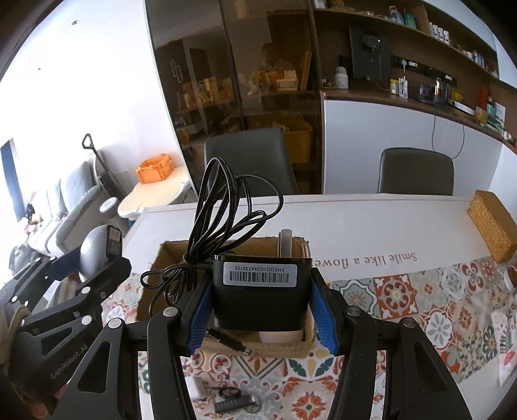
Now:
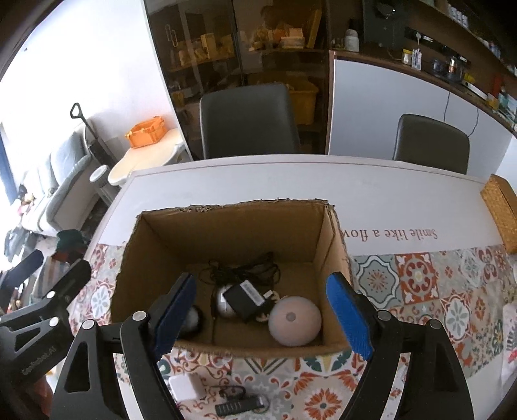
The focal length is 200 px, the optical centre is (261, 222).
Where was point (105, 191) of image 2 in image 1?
[114, 221]
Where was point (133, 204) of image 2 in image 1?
[146, 236]
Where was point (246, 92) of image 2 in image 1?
[245, 136]
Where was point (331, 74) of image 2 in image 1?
[322, 114]
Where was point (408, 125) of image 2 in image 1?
[390, 159]
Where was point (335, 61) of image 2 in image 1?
[325, 102]
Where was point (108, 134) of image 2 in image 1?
[118, 168]
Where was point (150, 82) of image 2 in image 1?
[157, 120]
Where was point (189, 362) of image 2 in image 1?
[194, 368]
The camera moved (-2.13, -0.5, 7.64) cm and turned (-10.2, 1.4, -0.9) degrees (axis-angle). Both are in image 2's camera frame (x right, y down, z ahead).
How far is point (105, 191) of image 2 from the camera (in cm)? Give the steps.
Same point in image 1: (114, 221)
Lens distortion: too large to triangulate
Depth by eye ~ 119.0 cm
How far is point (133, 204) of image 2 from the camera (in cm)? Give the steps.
Same point in image 1: (146, 236)
Lens distortion: too large to triangulate
Depth by eye ~ 47.5 cm
